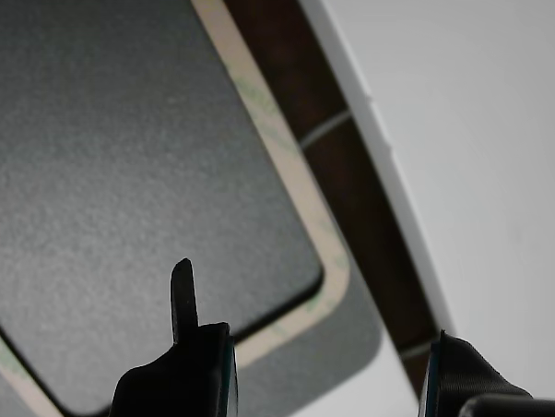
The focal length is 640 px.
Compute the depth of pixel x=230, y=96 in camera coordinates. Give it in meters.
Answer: Roughly 0.245 m
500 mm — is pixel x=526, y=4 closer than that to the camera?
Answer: Yes
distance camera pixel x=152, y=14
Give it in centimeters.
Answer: Roughly 22.6 cm
